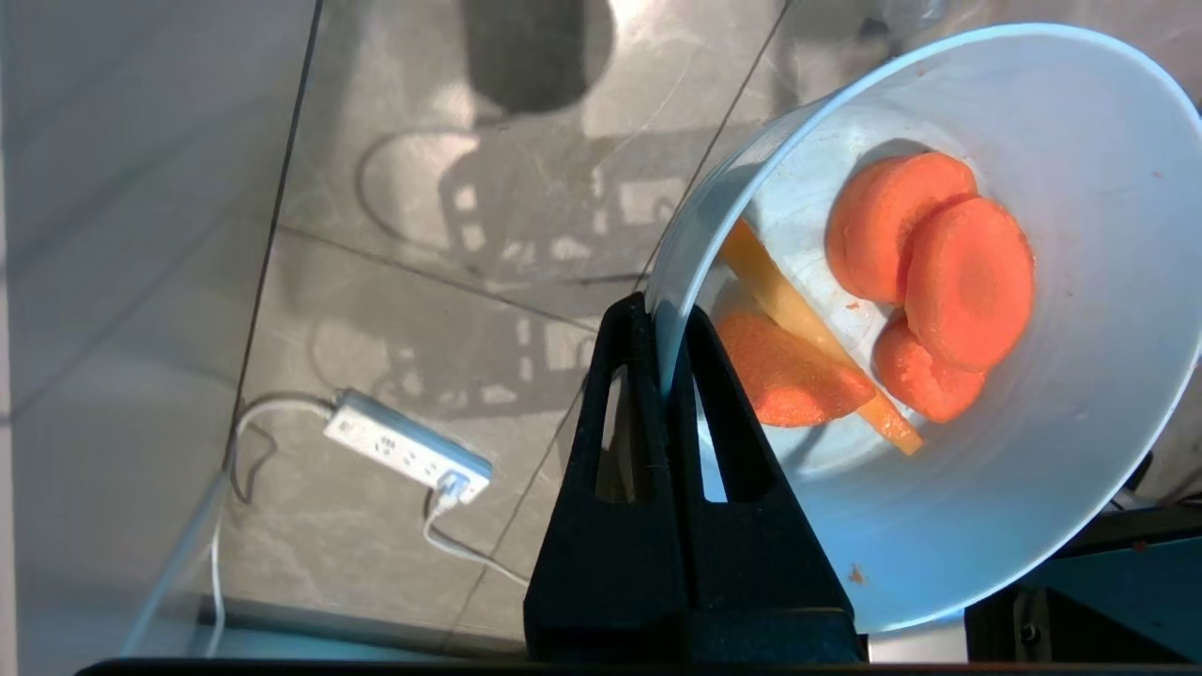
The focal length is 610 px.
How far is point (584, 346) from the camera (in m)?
0.712
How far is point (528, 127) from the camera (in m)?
0.564
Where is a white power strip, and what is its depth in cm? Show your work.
Pixel: (369, 428)
Edges: (335, 410), (486, 486)
Size in pixels = sqrt((486 - 335)^2 + (486 - 410)^2) = 169 px
Actual size: about 20.4 cm
Depth = focal length * actual size / size in pixels = 610 * 20.4 / 169 = 73.6 cm
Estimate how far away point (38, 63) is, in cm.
16.1
